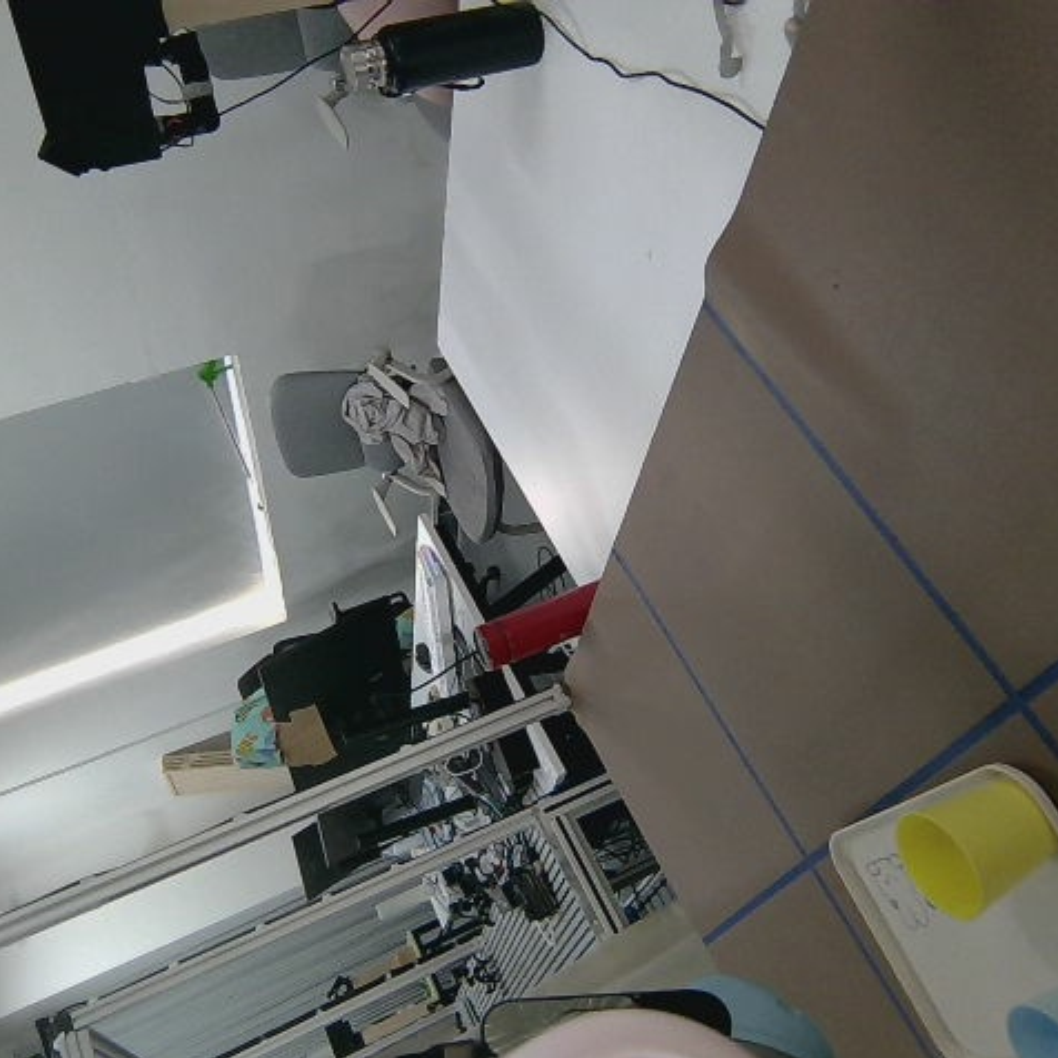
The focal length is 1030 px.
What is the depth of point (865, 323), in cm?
70.8
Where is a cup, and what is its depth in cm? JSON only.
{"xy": [974, 843], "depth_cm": 65.7}
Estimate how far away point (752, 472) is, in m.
0.898
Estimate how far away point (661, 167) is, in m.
1.051
